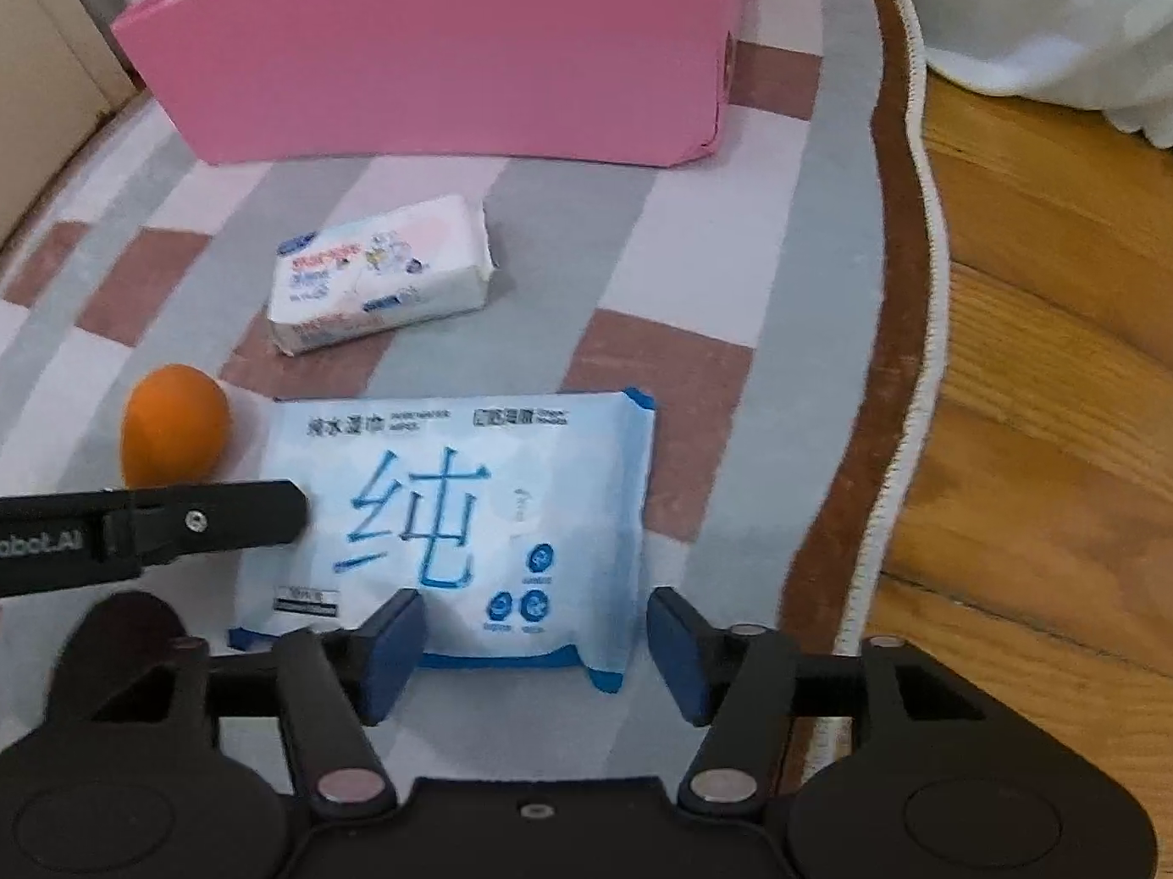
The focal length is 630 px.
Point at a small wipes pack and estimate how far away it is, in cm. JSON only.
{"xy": [499, 507], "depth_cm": 16.3}
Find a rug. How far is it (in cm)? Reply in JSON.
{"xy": [766, 285], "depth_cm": 19.8}
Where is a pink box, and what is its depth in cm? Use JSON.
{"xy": [376, 13], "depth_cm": 18.3}
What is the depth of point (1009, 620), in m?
0.14
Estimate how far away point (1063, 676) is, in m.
0.13
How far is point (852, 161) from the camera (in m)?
0.22
